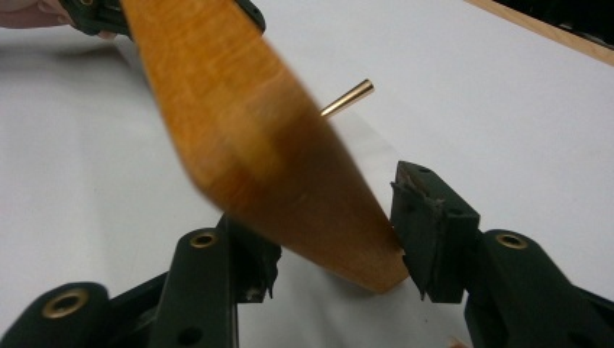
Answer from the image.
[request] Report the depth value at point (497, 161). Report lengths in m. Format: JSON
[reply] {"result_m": 0.191}
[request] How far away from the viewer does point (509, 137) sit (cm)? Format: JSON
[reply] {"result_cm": 20.7}
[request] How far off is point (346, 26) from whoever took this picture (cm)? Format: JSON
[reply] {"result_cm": 30.4}
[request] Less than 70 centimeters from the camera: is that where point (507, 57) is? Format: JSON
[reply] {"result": true}
